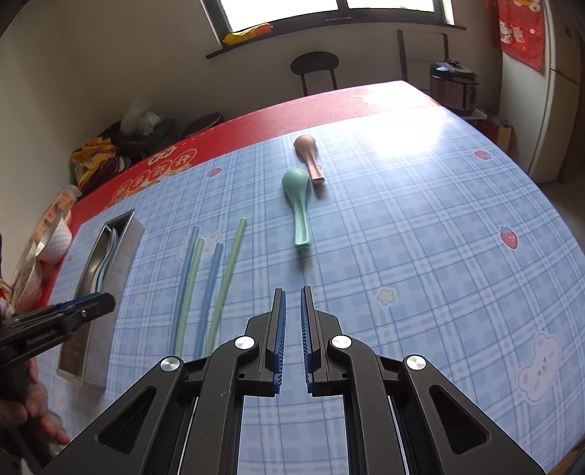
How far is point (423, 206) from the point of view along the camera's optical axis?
0.765 feet

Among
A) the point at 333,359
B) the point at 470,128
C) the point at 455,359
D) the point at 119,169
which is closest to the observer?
the point at 333,359

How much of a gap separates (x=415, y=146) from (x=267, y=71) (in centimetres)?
105.9

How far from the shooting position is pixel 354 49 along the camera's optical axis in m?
0.941

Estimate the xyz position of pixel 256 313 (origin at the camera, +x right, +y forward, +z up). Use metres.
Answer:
(-0.033, 0.208, -0.069)

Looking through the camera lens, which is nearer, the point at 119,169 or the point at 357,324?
the point at 357,324

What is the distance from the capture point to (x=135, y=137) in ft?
3.045

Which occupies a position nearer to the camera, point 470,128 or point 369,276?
point 369,276

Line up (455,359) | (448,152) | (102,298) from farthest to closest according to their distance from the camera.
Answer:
(448,152) → (102,298) → (455,359)

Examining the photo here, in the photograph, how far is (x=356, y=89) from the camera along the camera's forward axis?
0.508 meters

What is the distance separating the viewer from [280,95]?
1.117 m

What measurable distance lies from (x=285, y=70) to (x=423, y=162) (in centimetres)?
108.4

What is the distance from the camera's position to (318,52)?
2.949 feet

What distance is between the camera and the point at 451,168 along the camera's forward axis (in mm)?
257

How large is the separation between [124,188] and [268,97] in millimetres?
924

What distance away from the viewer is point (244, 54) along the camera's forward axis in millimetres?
926

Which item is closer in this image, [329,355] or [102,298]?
[329,355]

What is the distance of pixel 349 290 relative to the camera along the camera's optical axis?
19.9cm

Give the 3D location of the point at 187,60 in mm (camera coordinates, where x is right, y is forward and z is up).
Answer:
(-545, 895, 926)

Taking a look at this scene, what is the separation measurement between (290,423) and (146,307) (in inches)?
8.40

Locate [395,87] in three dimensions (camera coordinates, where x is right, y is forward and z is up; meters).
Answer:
(0.261, 0.476, 0.383)

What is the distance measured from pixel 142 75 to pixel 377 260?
1452 mm

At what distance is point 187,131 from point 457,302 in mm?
1292
